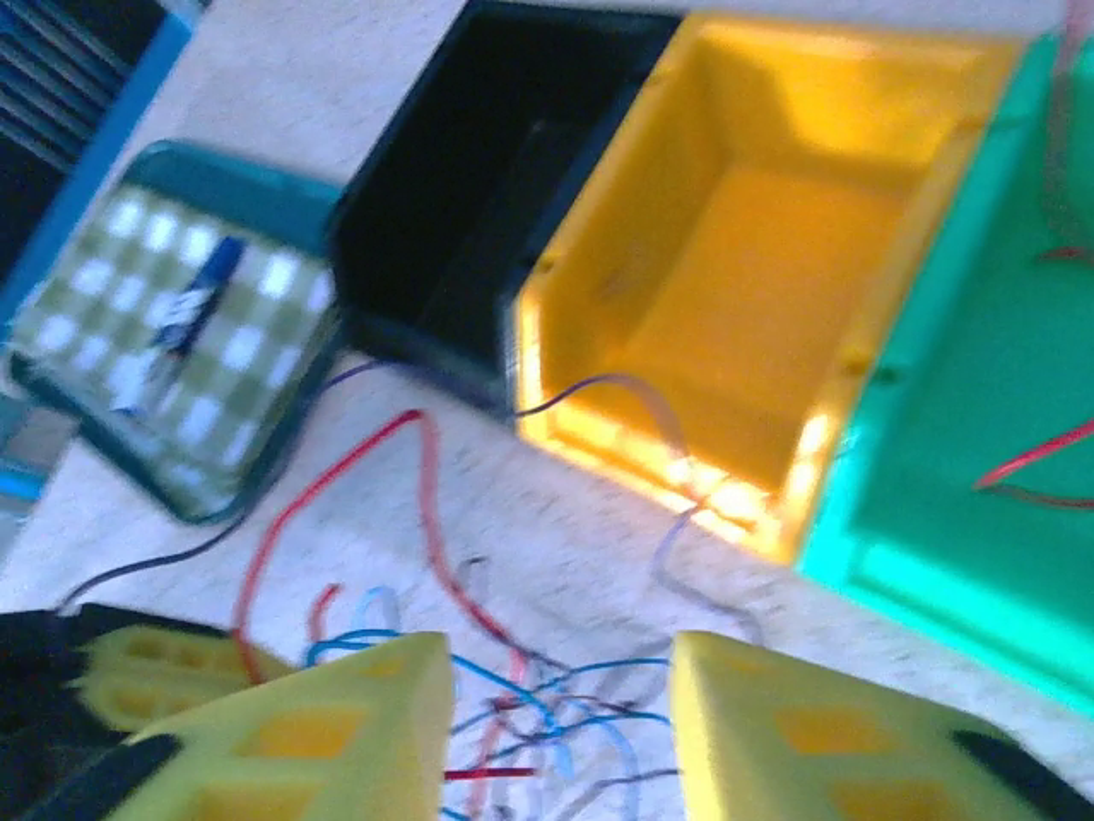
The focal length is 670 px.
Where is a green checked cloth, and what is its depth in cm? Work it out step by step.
Location: (86, 329)
Opposite edges: (110, 436), (233, 225)
Size in pixels = √((233 − 110)² + (436 − 225)²) = 244 px
True size ≈ 16.0 cm
Distance = focal length × true size ÷ size in pixels = 670 × 16.0 ÷ 244 = 43.9 cm
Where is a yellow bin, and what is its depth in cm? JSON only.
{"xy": [735, 255], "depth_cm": 30.4}
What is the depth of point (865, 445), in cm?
19.4
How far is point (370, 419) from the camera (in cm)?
36.1
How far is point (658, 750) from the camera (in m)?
0.25
